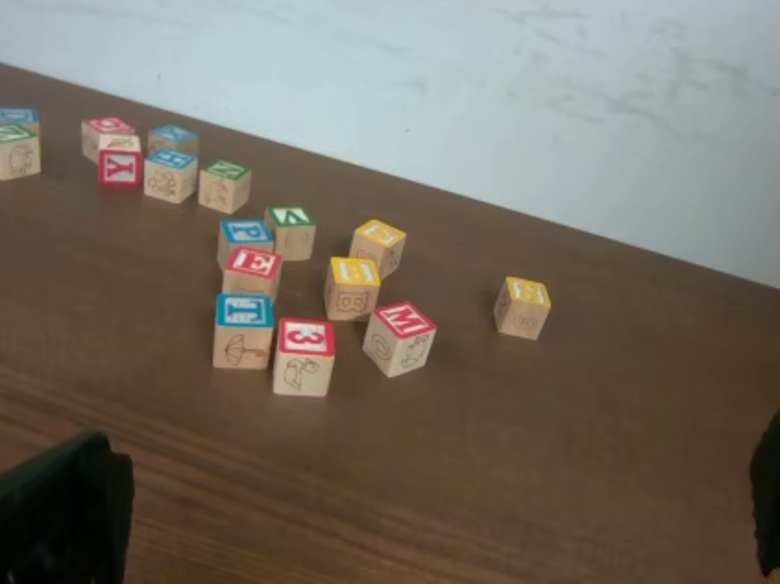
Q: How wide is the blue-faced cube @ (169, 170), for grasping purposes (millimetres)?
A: 39
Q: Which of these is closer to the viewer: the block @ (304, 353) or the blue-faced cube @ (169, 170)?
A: block
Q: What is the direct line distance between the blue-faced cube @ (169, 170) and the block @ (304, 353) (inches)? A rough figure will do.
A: 9
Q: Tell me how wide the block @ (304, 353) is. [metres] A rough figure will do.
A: 0.03
